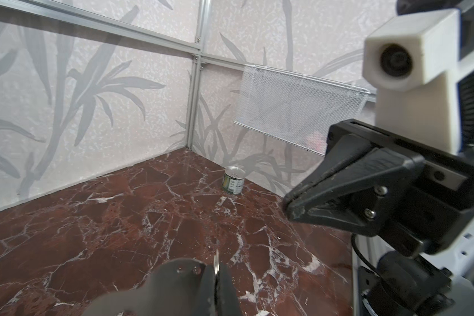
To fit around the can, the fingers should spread 6.9 cm.
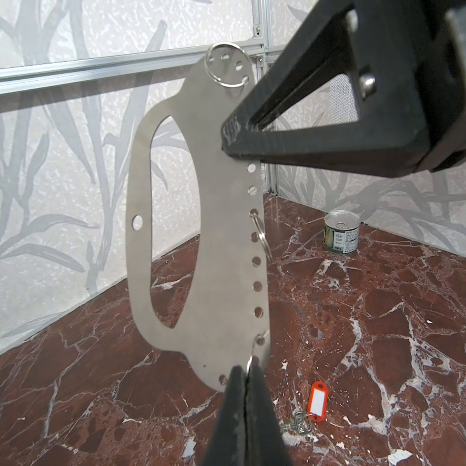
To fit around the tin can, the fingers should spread 6.9 cm.
